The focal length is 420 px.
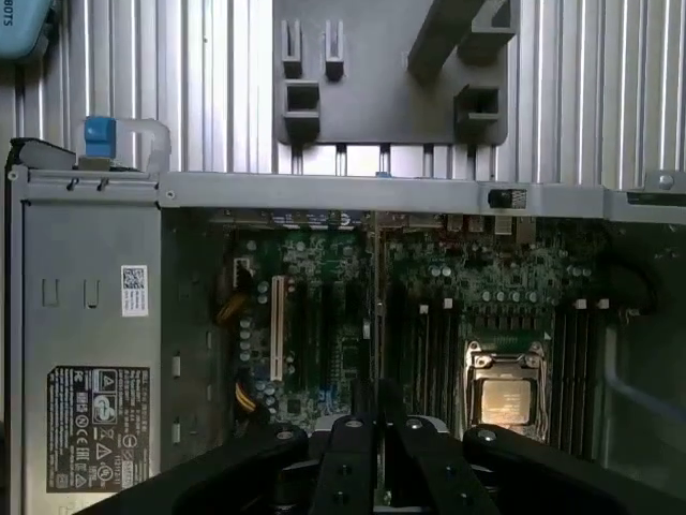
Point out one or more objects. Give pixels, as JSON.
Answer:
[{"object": "ram", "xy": [374, 323]}]

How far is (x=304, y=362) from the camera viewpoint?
359 mm

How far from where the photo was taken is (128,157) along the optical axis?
36.3 cm

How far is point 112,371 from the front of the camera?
20.9cm

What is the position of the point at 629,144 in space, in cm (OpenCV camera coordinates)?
(26.7, -11.0, 38.7)

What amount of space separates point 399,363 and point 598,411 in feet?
0.61

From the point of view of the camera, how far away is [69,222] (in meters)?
0.20

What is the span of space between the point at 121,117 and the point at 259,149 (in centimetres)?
12.2

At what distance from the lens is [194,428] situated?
27.0 centimetres

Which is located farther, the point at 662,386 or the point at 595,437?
the point at 595,437

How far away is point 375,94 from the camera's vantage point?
0.37 meters

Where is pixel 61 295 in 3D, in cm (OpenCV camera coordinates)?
(-13.8, 1.6, 20.6)

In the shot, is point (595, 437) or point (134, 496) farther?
point (595, 437)

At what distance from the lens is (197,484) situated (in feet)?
0.26

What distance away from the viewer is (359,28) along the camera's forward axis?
36.4 cm

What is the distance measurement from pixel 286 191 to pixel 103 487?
17.6cm

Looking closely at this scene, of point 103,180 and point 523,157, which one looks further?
point 523,157

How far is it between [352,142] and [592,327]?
0.878 feet
